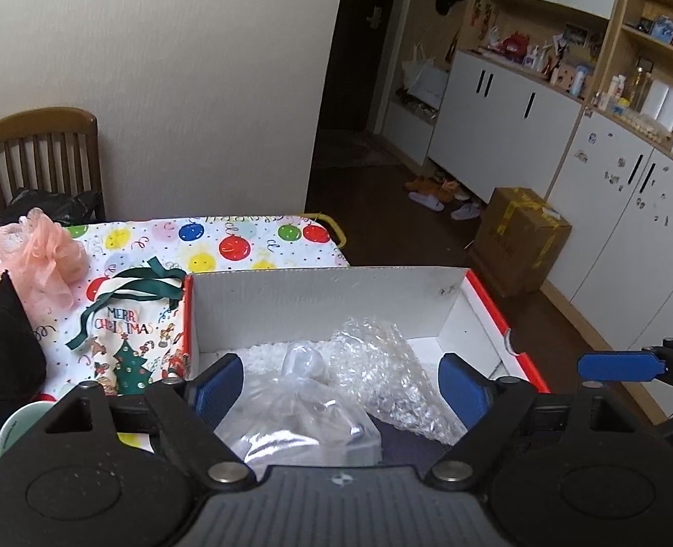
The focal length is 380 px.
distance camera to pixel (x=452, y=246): 2.01 m
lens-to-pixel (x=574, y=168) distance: 1.52 m
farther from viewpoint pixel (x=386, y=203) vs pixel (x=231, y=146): pixel (x=386, y=203)
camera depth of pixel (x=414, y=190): 2.41 m
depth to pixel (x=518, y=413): 0.08 m
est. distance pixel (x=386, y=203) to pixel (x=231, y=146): 1.26 m
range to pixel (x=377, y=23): 2.49 m
